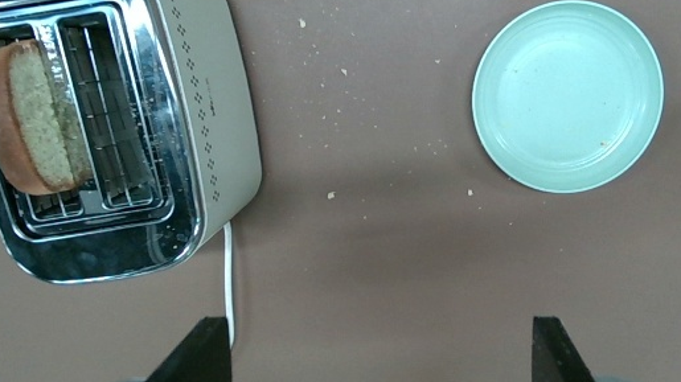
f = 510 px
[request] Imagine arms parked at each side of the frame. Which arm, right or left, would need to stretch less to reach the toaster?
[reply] Left.
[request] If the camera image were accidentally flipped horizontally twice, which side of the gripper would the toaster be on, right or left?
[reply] Left.
